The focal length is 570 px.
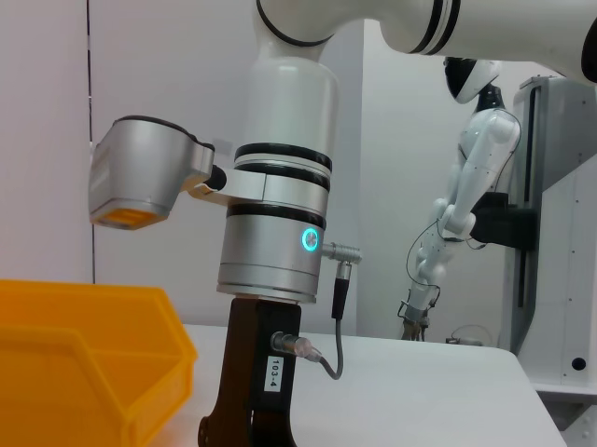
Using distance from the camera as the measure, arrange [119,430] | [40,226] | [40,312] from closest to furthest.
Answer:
1. [119,430]
2. [40,312]
3. [40,226]

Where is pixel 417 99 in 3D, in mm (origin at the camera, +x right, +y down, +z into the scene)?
(500, -509, 2288)

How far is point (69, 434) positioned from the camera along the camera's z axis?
0.400 m

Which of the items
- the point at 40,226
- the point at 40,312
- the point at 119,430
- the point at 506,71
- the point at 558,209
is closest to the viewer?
the point at 119,430

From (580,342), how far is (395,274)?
0.735 meters

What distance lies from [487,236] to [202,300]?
143.6 cm

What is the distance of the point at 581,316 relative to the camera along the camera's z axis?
1.873 m

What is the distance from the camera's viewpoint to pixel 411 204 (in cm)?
233.9

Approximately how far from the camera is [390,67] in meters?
2.299

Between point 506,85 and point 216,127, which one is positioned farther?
point 506,85

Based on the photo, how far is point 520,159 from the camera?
1977 millimetres

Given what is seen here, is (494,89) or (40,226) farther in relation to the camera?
(494,89)

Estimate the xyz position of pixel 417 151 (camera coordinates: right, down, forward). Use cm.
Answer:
(50.7, -30.3, 231.1)

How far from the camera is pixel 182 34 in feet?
2.708

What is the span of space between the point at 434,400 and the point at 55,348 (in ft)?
1.192

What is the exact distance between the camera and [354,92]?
799 millimetres

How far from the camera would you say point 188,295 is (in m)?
0.856

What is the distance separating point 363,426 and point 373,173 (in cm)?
191.4

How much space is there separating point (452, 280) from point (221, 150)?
68.31 inches

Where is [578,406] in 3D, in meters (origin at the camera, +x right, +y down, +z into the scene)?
(0.955, 0.606, 1.915)

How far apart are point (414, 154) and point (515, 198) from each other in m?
0.466

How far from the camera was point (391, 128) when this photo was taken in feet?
7.634
